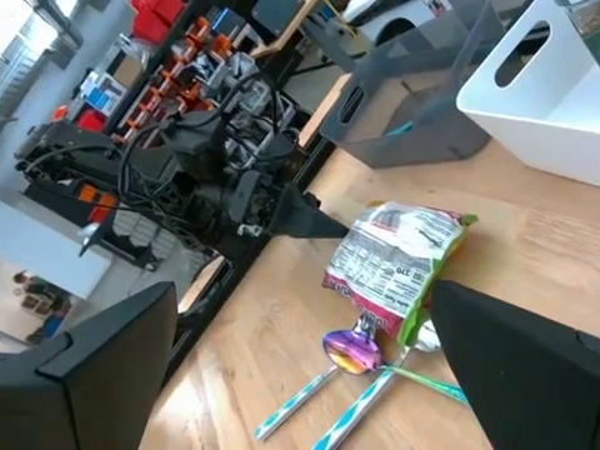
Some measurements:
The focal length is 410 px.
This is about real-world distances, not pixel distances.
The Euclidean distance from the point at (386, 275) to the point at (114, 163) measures 389 millimetres.
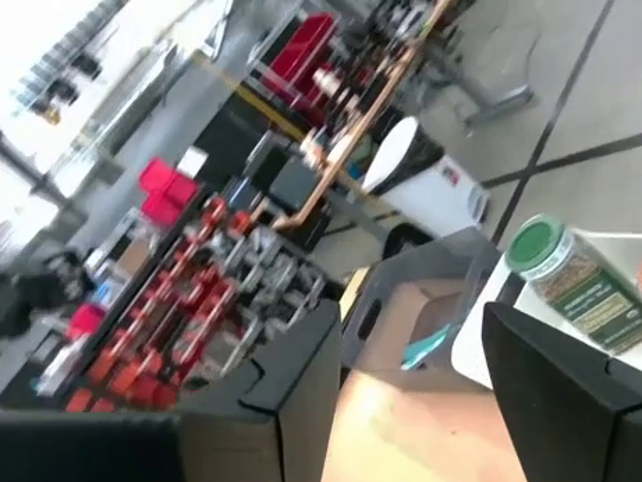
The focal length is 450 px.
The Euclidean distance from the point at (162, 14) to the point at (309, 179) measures 3063 millimetres.
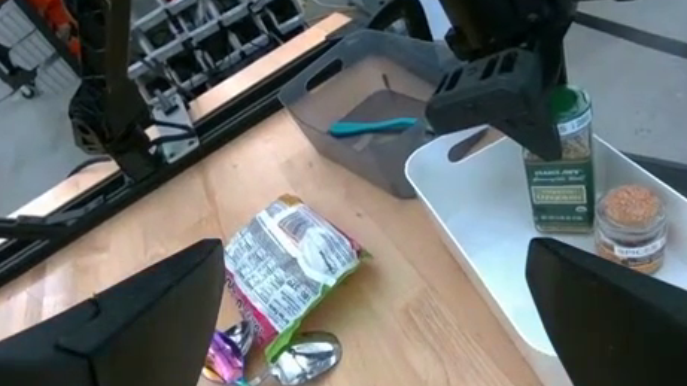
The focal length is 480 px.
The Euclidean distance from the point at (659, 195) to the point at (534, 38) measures 136 millimetres.
